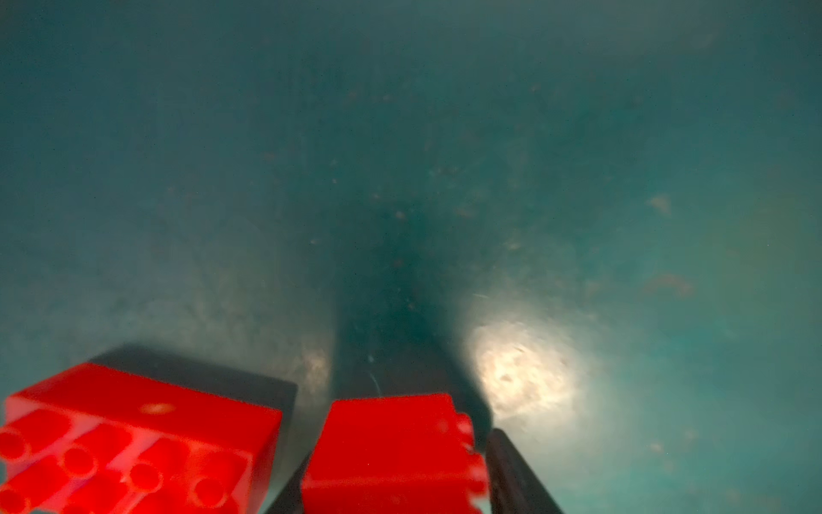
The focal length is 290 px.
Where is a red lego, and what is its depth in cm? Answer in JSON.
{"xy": [366, 473], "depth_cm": 6.3}
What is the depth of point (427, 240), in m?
0.08
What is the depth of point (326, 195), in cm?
8.1
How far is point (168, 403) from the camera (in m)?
0.09
